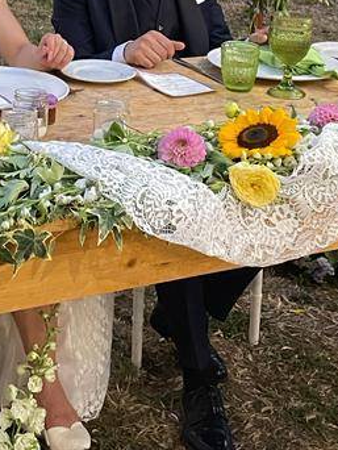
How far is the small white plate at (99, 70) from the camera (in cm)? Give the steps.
Opposite edges: (60, 71), (136, 76)
Physical span across the line of sight ≈ 18.9 cm
Apparent span = √((136 − 60)² + (76 − 71)²) = 76 px
Focal length ≈ 1050 px
Depth = focal length × physical span / apparent span = 1050 × 18.9 / 76 = 261.1 cm
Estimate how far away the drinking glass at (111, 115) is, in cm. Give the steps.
Opposite edges: (100, 99), (100, 138)
Physical span across the line of sight ≈ 7.6 cm
Apparent span = 138 − 99 = 39 px
Depth = focal length × physical span / apparent span = 1050 × 7.6 / 39 = 204.6 cm
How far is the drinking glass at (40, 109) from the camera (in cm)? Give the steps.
Opposite edges: (37, 88), (37, 137)
Physical span across the line of sight ≈ 9.8 cm
Apparent span = 137 − 88 = 49 px
Depth = focal length × physical span / apparent span = 1050 × 9.8 / 49 = 210.0 cm
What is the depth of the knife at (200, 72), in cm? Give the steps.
Opposite edges: (173, 58), (222, 81)
Physical span across the line of sight ≈ 14.0 cm
Apparent span = √((222 − 173)² + (81 − 58)²) = 54 px
Depth = focal length × physical span / apparent span = 1050 × 14.0 / 54 = 272.2 cm
